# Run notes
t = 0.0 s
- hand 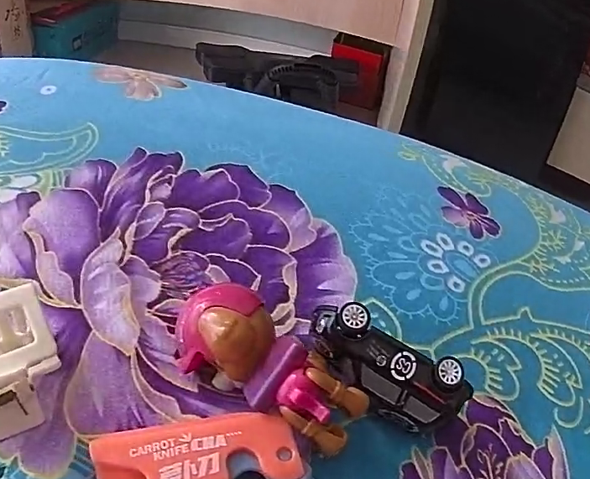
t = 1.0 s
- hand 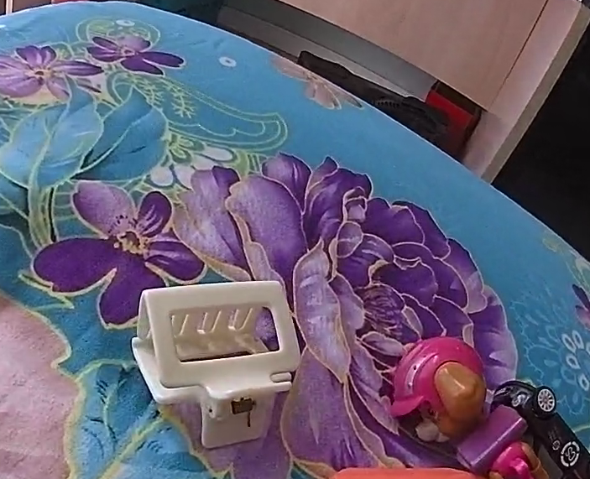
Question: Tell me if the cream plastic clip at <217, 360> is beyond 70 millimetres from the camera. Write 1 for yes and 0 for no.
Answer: 1

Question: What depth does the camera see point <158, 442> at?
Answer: around 151 millimetres

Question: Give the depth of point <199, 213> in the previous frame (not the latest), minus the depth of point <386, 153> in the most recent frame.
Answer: -79 millimetres

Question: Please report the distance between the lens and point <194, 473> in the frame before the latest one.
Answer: around 149 millimetres

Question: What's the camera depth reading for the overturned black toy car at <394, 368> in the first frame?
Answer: around 193 millimetres

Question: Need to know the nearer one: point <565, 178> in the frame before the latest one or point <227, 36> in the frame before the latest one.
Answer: point <565, 178> in the frame before the latest one

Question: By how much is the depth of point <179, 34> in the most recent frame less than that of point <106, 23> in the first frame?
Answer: 1105 millimetres

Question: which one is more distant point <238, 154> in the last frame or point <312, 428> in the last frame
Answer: point <238, 154> in the last frame

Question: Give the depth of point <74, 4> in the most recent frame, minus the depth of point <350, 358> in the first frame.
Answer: 191 millimetres

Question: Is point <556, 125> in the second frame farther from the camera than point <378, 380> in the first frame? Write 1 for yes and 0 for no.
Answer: 1

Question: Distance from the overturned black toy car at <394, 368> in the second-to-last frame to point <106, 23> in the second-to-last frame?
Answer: around 1622 millimetres

